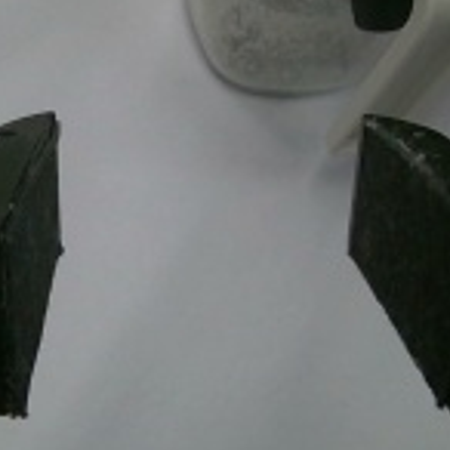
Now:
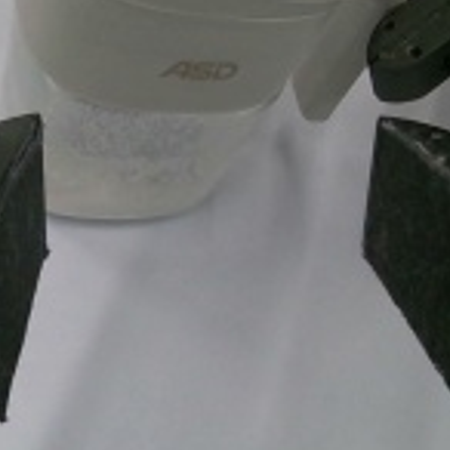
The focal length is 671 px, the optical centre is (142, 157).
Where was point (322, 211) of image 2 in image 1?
hidden
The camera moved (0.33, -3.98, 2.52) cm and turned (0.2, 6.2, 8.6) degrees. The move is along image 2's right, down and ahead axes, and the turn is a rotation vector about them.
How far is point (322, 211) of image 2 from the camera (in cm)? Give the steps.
In image 1: hidden, so can't triangulate
Depth by eye ≈ 24.8 cm
